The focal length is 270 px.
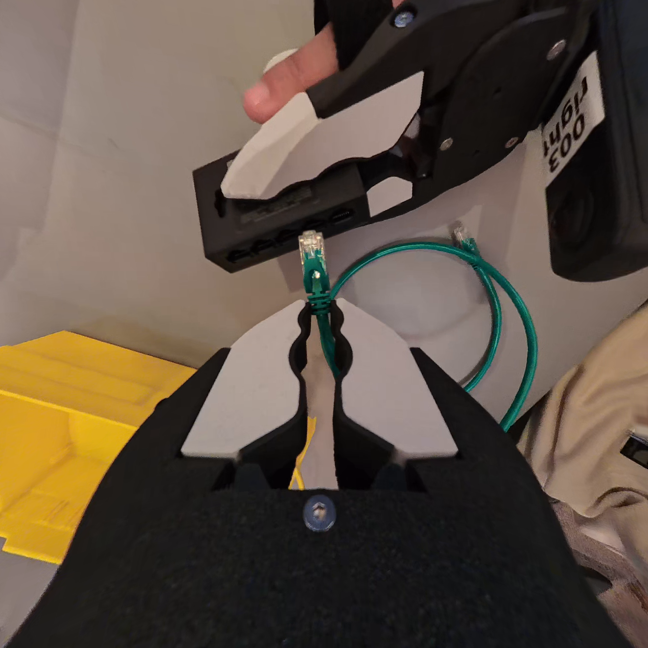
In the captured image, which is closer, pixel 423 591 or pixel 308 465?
pixel 423 591

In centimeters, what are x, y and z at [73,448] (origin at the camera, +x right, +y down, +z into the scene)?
(-32.1, 16.0, 34.8)

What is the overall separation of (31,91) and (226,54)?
160 mm

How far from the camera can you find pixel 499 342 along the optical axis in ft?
0.87

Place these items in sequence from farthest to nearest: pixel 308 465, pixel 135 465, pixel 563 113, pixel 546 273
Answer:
pixel 308 465 > pixel 546 273 > pixel 563 113 > pixel 135 465

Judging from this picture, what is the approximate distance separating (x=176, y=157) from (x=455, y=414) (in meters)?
0.27

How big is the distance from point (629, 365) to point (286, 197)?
0.39 metres

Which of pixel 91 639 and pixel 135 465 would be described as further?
pixel 135 465

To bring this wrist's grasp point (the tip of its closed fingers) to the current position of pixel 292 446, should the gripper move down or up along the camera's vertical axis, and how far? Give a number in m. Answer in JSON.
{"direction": "down", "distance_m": 0.042}

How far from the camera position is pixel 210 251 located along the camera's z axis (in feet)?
0.43

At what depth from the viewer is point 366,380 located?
0.08 metres

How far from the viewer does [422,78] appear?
0.10m

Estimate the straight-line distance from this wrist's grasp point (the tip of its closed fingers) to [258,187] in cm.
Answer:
6.2

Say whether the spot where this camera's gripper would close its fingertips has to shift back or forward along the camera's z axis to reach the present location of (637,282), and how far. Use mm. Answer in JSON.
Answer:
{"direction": "forward", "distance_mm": 93}

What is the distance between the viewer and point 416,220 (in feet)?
0.75

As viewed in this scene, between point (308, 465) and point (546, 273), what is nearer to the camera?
point (546, 273)

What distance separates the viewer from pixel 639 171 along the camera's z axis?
0.08 m

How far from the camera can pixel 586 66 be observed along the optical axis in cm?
9.9

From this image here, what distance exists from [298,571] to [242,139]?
0.855 ft

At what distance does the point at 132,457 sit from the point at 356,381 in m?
0.06

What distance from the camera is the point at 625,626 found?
155.1 cm

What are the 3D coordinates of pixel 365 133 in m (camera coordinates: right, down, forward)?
(0.017, -0.077, 0.111)

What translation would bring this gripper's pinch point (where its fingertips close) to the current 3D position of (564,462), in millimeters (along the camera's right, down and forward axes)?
(291, 177, 184)

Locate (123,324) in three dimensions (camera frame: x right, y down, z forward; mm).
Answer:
(-210, 1, 285)

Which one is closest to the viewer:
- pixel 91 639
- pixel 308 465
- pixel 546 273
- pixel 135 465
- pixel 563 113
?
pixel 91 639

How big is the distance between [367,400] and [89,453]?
1.460 feet

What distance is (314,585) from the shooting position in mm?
41
